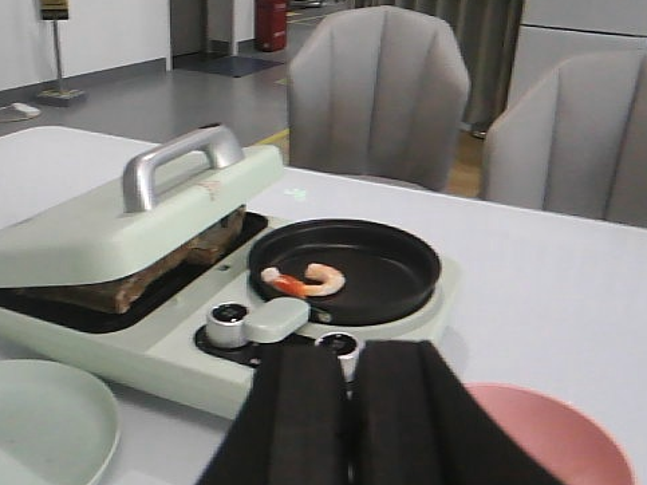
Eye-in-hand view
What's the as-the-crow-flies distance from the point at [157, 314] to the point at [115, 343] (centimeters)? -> 4.3 centimeters
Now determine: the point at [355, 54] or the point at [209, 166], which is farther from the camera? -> the point at [355, 54]
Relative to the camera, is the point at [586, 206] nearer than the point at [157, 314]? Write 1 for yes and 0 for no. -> 0
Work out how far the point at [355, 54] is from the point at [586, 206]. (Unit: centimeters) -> 78.7 centimeters
